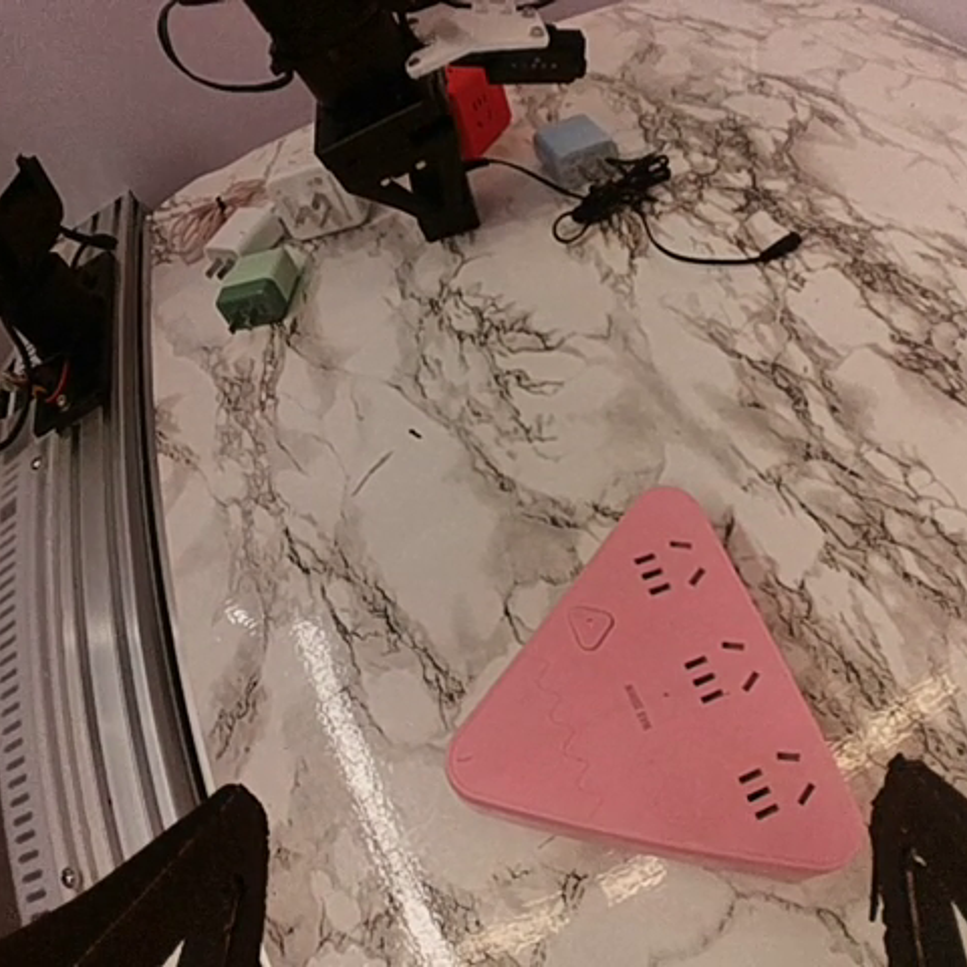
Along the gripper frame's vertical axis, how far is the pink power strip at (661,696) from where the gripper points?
The up/down offset of the pink power strip at (661,696) from the tool axis, in the gripper's frame, is 2.7 inches down.

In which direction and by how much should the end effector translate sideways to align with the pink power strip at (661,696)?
Roughly 1.3 inches to the right for the pink power strip at (661,696).

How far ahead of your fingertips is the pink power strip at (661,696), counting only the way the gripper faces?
Approx. 3.9 inches.

